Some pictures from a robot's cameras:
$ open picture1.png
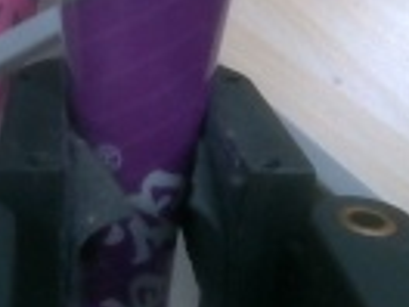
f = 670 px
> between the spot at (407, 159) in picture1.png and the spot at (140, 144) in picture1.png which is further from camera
The spot at (407, 159) in picture1.png, I'd say.
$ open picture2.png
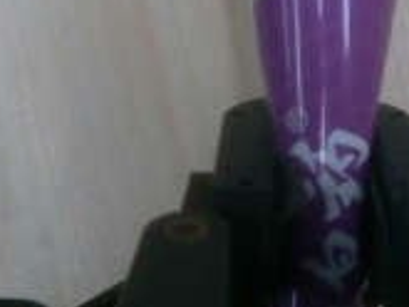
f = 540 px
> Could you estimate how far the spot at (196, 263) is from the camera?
The depth is 6.5 centimeters.
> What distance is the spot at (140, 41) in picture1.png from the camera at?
8.0 centimeters, roughly.
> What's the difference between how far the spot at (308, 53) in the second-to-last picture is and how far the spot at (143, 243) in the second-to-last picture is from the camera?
20.4 centimeters, approximately.
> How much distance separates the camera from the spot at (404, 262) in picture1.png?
Close to 7.1 centimeters.
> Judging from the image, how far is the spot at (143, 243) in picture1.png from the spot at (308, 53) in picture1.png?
I get 21.6 centimeters.
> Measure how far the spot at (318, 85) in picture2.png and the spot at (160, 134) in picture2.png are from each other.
I get 4.6 centimeters.
